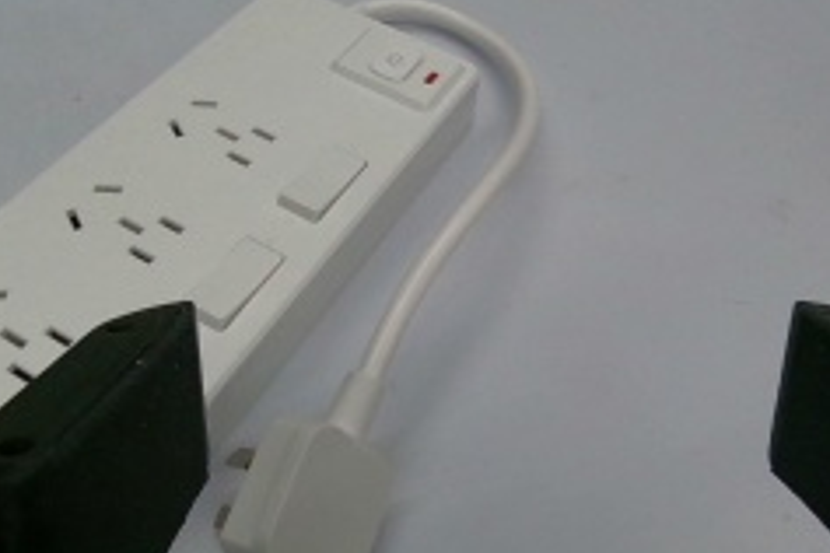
Across the image, toward the white plastic power strip at pixel x=222, y=204, which way does the square power button at pixel x=393, y=64 need to go? Left or right?
left

As seen in the frame, should the square power button at pixel x=393, y=64 be carried up or down to reach the white plastic power strip at pixel x=222, y=204?
down

